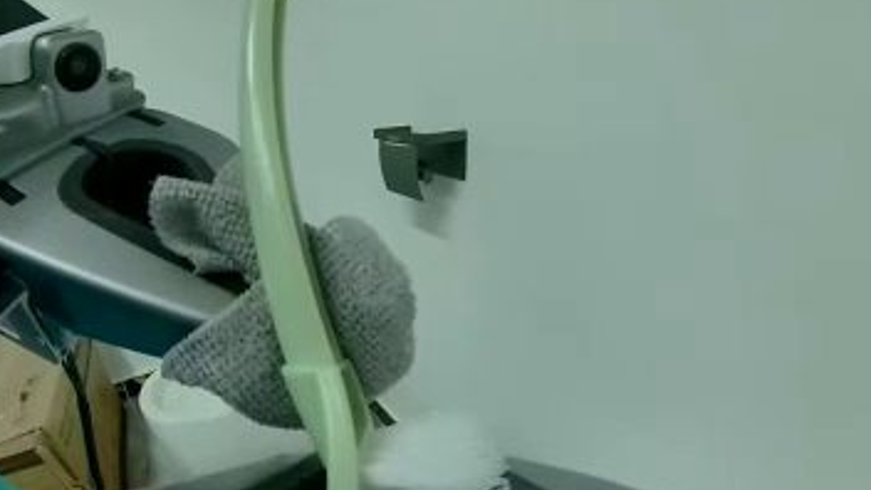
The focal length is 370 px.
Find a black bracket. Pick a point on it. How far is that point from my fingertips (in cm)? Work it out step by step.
Where the fingertips would meet: at (384, 447), depth ≈ 10.7 cm
Black bracket: at (409, 159), depth ≈ 68.7 cm
Ahead = object depth - fingertip depth = 68.7 - 10.7 = 58.0 cm
Right of the fingertips ≈ 1.0 cm
Down from the fingertips ≈ -26.5 cm
Distance = √(ahead² + right² + down²) = √(58.0² + 1.0² + (-26.5)²) = 63.8 cm
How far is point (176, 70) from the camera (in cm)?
124.8
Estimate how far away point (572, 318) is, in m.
0.599
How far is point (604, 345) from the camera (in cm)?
55.9
